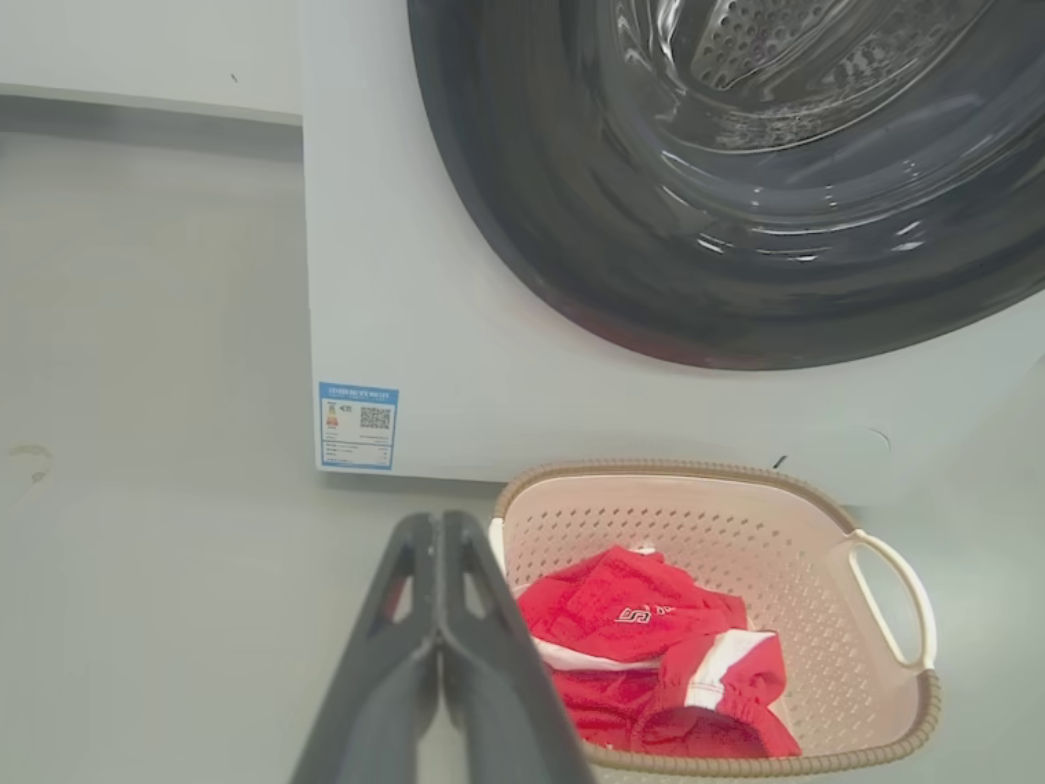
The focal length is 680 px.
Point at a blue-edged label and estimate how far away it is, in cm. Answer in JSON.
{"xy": [355, 408], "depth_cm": 59.9}
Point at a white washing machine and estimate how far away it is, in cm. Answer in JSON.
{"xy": [734, 199], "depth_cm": 43.1}
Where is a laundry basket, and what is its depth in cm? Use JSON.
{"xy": [741, 525], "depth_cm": 59.3}
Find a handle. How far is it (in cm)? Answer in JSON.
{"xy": [863, 539], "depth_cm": 51.7}
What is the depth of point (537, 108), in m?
0.374
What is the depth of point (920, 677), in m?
0.449
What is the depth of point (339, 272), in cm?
48.6
